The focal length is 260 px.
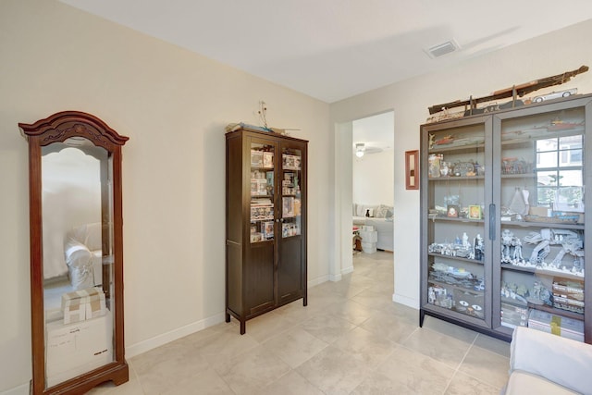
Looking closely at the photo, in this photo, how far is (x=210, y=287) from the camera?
8.68ft

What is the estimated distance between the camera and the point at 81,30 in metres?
1.91

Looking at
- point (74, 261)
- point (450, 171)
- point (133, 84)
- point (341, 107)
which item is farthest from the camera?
point (341, 107)

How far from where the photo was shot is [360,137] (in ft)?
20.2

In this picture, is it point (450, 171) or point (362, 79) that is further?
point (362, 79)

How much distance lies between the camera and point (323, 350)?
7.32ft

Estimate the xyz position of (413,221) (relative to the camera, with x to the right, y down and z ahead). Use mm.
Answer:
(1398, 285, 3033)

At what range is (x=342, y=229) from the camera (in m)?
4.11

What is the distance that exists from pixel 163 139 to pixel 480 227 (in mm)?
3057

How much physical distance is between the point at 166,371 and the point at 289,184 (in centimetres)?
201

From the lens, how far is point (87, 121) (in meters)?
1.69

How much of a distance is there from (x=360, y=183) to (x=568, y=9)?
23.7 feet

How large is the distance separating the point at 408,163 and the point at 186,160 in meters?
2.47

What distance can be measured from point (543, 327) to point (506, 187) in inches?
45.2

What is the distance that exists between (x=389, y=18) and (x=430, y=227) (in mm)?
1903

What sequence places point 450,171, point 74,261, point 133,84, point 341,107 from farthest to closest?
1. point 341,107
2. point 450,171
3. point 133,84
4. point 74,261

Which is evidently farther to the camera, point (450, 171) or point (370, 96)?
point (370, 96)

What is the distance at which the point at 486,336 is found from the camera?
2455mm

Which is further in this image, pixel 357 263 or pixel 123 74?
pixel 357 263

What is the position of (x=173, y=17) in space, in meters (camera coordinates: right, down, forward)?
(-0.95, -1.39, 1.97)

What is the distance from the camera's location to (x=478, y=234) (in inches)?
96.2

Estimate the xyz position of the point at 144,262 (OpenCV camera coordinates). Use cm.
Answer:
(-131, 56, 222)

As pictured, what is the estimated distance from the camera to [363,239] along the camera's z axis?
19.5 feet
